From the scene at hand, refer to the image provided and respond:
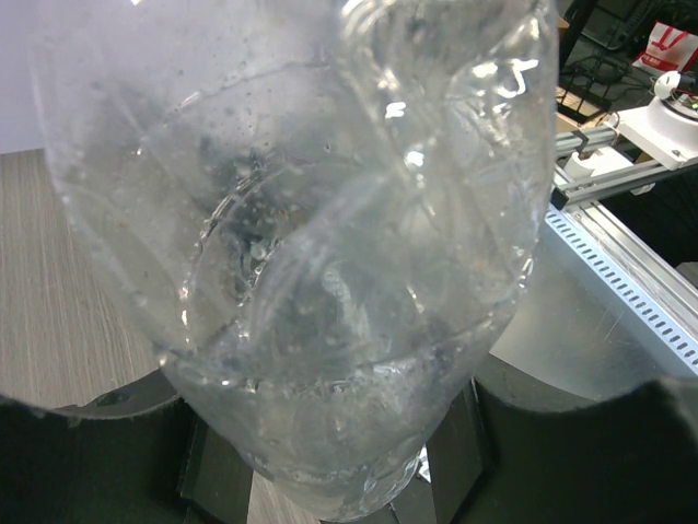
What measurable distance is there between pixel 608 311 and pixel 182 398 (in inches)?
23.65

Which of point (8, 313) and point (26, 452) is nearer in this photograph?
point (26, 452)

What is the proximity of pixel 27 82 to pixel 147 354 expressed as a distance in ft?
1.403

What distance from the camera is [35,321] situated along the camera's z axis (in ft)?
1.439

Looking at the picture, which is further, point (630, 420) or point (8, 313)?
point (8, 313)

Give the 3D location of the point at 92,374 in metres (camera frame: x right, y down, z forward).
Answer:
(-0.248, 0.109, 0.411)

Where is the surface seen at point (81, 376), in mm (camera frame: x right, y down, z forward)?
(-257, 110, 408)

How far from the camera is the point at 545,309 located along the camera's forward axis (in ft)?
1.774

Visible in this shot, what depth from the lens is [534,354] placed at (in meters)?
0.493

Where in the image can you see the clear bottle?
[317,275]

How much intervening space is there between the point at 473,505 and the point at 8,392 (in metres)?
0.463

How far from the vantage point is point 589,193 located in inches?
26.61

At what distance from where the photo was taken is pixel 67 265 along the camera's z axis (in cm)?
48.7

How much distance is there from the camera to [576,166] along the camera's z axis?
728 millimetres

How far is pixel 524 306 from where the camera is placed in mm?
538

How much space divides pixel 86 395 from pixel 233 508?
0.371 metres

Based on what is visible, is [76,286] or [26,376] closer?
[26,376]

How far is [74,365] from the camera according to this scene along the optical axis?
414mm
